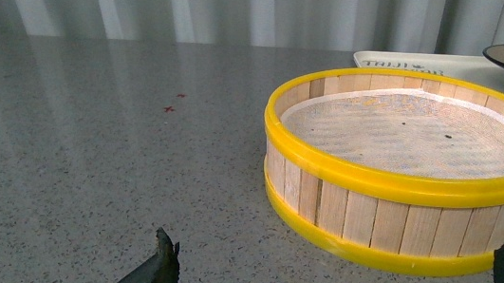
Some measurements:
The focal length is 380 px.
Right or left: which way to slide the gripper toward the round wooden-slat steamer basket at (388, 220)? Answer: Right
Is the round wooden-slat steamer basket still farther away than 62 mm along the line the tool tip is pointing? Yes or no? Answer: Yes
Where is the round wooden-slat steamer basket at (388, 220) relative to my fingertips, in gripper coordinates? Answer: 42 mm to the right, 58 mm down, 98 mm forward
